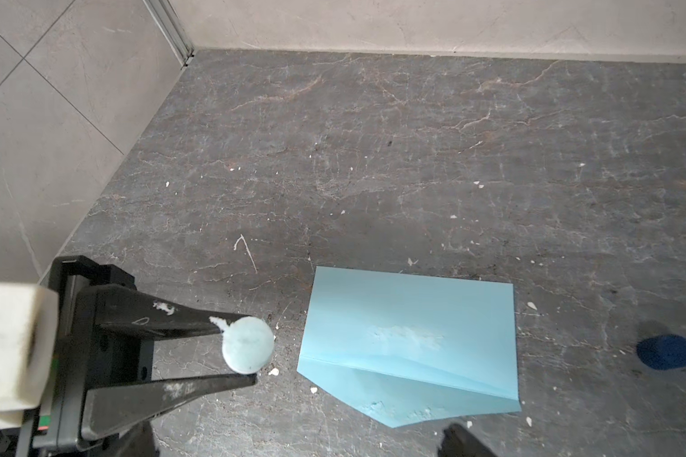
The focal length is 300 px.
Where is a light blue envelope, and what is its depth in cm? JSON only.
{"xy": [409, 344], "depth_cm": 32.9}
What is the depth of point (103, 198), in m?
0.589
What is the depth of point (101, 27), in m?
0.597
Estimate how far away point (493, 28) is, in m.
0.443
